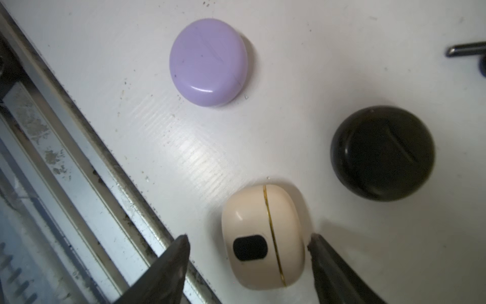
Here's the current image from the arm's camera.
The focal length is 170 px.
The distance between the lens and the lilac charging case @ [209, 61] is 98 millimetres.
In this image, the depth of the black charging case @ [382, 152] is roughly 88 millimetres.
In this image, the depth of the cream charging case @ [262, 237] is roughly 93 millimetres.
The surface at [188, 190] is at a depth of 120 millimetres.
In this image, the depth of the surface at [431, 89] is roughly 103 millimetres.
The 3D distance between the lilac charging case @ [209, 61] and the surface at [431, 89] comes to 134 millimetres.
